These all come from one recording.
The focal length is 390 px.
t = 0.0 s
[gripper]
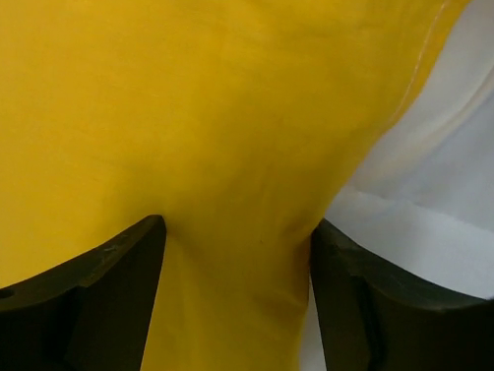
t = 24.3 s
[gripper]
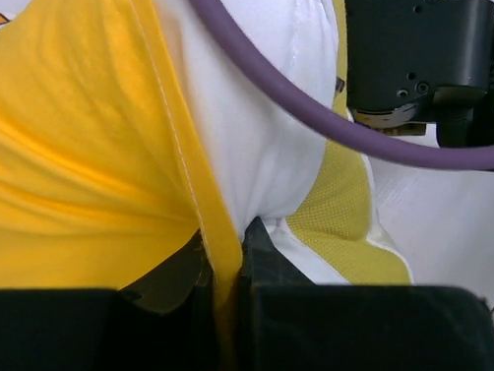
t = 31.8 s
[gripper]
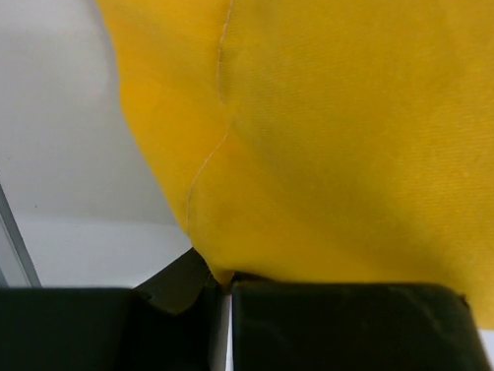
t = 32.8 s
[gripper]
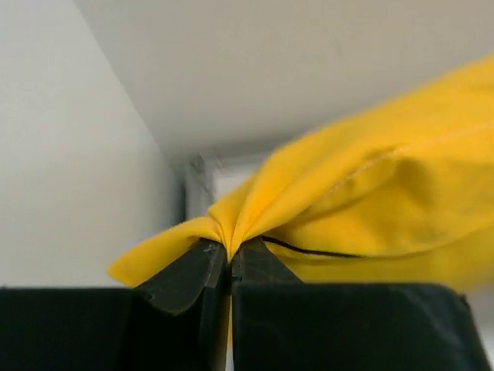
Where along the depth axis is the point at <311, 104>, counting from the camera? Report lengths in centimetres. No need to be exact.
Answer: around 72 cm
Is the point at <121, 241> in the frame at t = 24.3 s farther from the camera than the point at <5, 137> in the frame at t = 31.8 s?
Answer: yes
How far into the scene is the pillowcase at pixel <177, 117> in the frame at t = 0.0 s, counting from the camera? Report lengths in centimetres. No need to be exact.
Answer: around 14 cm
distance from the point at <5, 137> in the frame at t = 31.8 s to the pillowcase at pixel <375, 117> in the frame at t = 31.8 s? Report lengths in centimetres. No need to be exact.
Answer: around 12 cm
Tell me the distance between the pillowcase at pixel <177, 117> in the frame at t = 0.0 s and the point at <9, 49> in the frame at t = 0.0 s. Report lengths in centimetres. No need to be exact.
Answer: around 9 cm
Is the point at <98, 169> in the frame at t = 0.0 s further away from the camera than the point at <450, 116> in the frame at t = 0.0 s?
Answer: yes
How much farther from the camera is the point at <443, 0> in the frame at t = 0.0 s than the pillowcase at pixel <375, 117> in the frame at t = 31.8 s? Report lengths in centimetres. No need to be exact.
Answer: 6 cm
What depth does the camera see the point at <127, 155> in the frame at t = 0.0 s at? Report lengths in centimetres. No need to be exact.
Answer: around 15 cm
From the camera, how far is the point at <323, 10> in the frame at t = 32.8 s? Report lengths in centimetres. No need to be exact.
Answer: around 57 cm
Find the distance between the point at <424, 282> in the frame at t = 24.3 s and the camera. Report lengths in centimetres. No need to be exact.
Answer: around 42 cm
